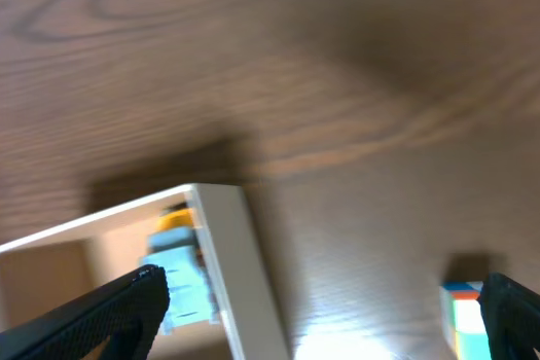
gripper-frame in-plane TCP move to the small multicoloured cube at (x=464, y=332): 11 cm to the right; 15 cm down
the small multicoloured cube at (x=464, y=332) depth from viewpoint: 26 cm
